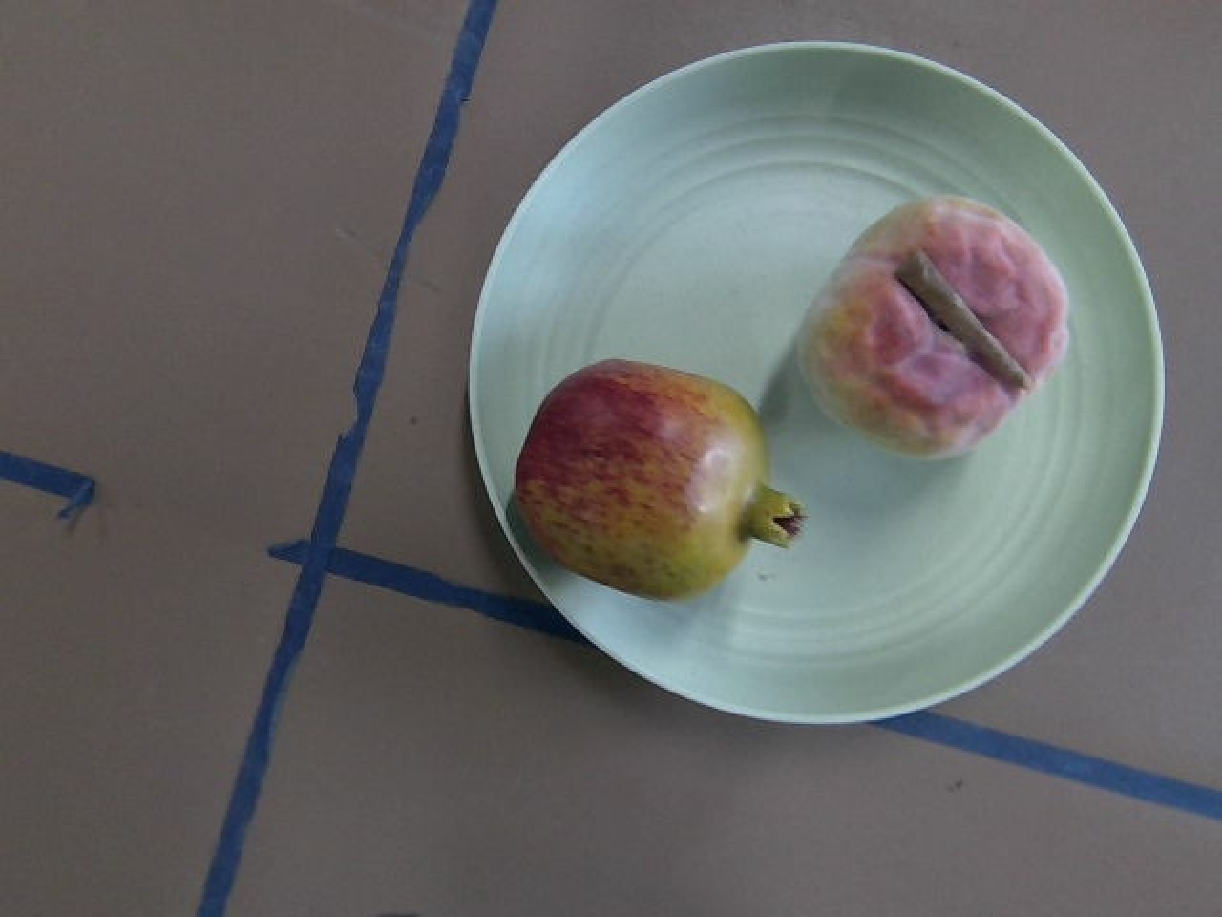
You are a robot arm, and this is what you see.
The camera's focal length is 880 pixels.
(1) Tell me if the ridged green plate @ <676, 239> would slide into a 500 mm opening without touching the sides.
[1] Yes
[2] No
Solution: [1]
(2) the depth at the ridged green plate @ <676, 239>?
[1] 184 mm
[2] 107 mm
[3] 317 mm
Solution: [3]
